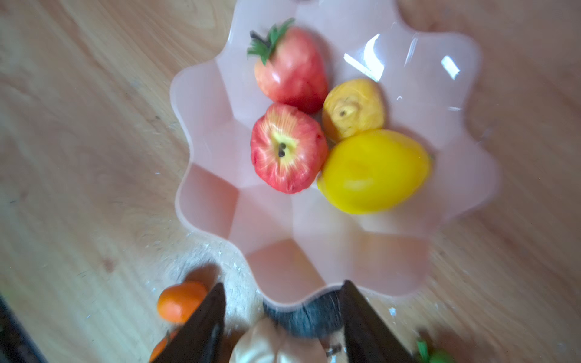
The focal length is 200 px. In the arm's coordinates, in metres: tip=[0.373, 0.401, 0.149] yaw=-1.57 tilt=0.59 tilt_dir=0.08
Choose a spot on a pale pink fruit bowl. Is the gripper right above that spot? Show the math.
Pale pink fruit bowl: pixel (307, 246)
Spot straight below the gripper: (291, 250)
Offset right in the image ≈ 0.015 m
Offset up in the image ≈ 0.003 m
Image right, in the arm's axes = (cos(yaw), sin(yaw)) = (cos(-1.57), sin(-1.57)) = (0.001, -1.000)
Image up, in the arm's axes = (-sin(yaw), cos(yaw)) = (1.000, 0.001)
Move = offset right · image right + offset up · image up = 0.015 · (0.001, -1.000) + 0.003 · (1.000, 0.001) = (0.003, -0.015) m
Target = tip + move = (0.373, 0.401) + (0.003, -0.015) = (0.376, 0.386) m
Distance to move = √(0.003² + (-0.015)²) = 0.015 m
Lined up (within 0.02 m)? 0.015 < 0.02, so yes
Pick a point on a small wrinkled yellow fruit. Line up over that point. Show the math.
Small wrinkled yellow fruit: pixel (354, 114)
Spot straight below the gripper: (291, 250)
Offset right in the image ≈ 0.052 m
Offset up in the image ≈ 0.107 m
Image right, in the arm's axes = (cos(yaw), sin(yaw)) = (cos(-1.57), sin(-1.57)) = (0.001, -1.000)
Image up, in the arm's axes = (-sin(yaw), cos(yaw)) = (1.000, 0.001)
Move = offset right · image right + offset up · image up = 0.052 · (0.001, -1.000) + 0.107 · (1.000, 0.001) = (0.107, -0.052) m
Target = tip + move = (0.373, 0.401) + (0.107, -0.052) = (0.480, 0.349) m
Distance to move = √(0.107² + (-0.052)²) = 0.119 m
Already lined up (within 0.02 m)? 0.119 ≥ 0.02, so no
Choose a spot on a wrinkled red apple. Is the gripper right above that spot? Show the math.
Wrinkled red apple: pixel (287, 141)
Spot straight below the gripper: (291, 250)
Offset right in the image ≈ -0.002 m
Offset up in the image ≈ 0.083 m
Image right, in the arm's axes = (cos(yaw), sin(yaw)) = (cos(-1.57), sin(-1.57)) = (0.001, -1.000)
Image up, in the arm's axes = (-sin(yaw), cos(yaw)) = (1.000, 0.001)
Move = offset right · image right + offset up · image up = -0.002 · (0.001, -1.000) + 0.083 · (1.000, 0.001) = (0.083, 0.002) m
Target = tip + move = (0.373, 0.401) + (0.083, 0.002) = (0.456, 0.403) m
Distance to move = √(0.083² + 0.002²) = 0.083 m
Lined up (within 0.02 m)? 0.083 ≥ 0.02, so no
